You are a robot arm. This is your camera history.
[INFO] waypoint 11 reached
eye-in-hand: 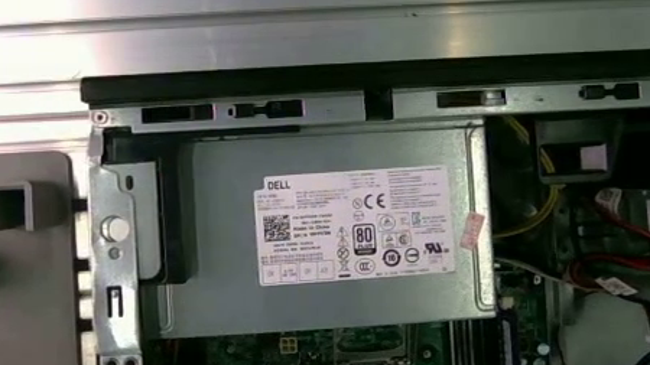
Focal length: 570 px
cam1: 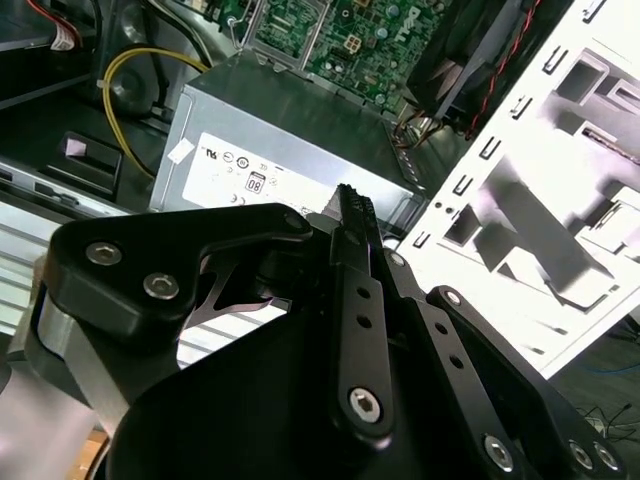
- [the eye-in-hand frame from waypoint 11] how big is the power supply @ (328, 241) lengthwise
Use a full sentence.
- In real life, the power supply @ (328, 241) is about 0.113 meters long.
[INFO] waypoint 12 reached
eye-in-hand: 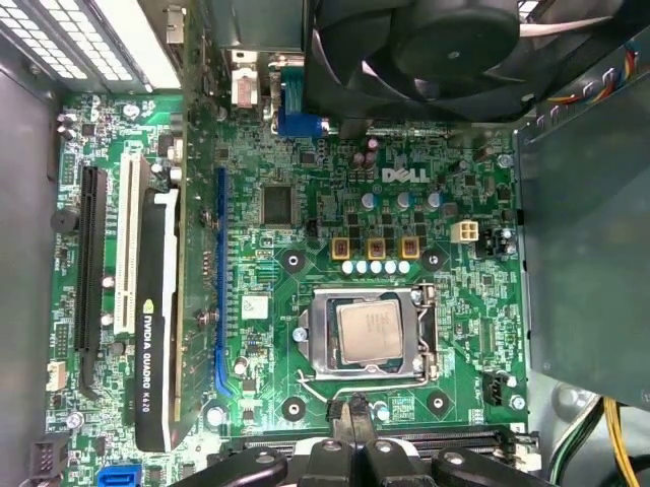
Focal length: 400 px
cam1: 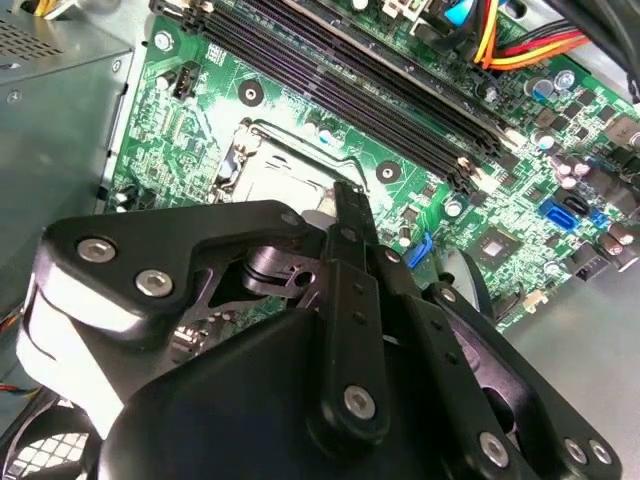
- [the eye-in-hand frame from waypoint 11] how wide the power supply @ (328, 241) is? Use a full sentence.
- The estimated width of the power supply @ (328, 241) is 0.078 meters.
